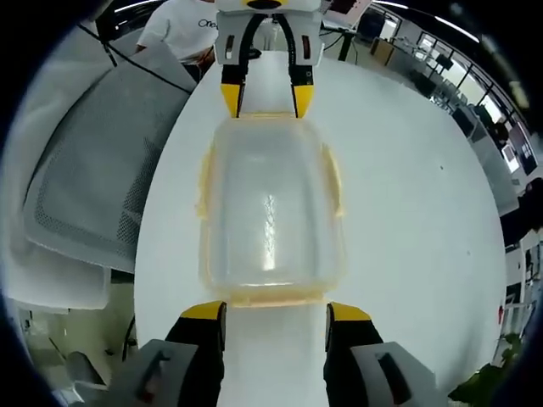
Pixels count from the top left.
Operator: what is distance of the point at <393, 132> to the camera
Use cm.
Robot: 29.0 centimetres.
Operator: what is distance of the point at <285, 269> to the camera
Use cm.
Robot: 18.7 centimetres.
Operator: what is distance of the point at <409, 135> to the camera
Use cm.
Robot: 29.8 centimetres.
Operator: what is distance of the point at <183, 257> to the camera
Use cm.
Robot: 18.4 centimetres.
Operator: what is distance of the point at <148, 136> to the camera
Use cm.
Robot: 23.7 centimetres.
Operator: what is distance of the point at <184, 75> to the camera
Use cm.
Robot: 29.1 centimetres.
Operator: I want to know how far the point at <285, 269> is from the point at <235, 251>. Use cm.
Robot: 5.8 centimetres.
